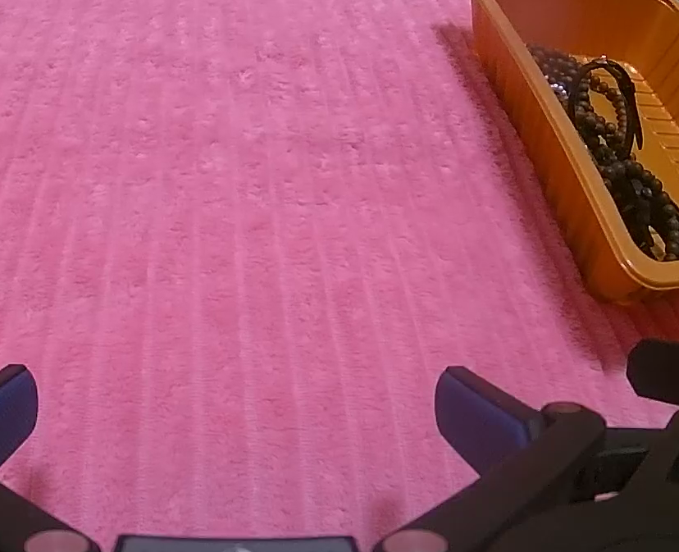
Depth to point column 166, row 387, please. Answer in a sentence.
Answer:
The image puts point column 166, row 387 at a depth of 200mm.
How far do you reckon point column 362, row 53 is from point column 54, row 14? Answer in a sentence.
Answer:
The vector from point column 362, row 53 to point column 54, row 14 has a length of 186mm.
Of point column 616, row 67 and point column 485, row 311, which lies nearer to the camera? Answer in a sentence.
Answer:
Between point column 616, row 67 and point column 485, row 311, the one that comes first in depth is point column 485, row 311.
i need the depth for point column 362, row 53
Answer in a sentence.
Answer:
From the look of it, point column 362, row 53 is 347mm from the camera.
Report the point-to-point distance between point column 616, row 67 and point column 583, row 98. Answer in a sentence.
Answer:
Point column 583, row 98 lies at a distance from point column 616, row 67 of about 30mm.
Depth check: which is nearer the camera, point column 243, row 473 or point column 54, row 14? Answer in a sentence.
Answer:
Comparing point column 243, row 473 and point column 54, row 14, the smaller distance from the camera belongs to point column 243, row 473.
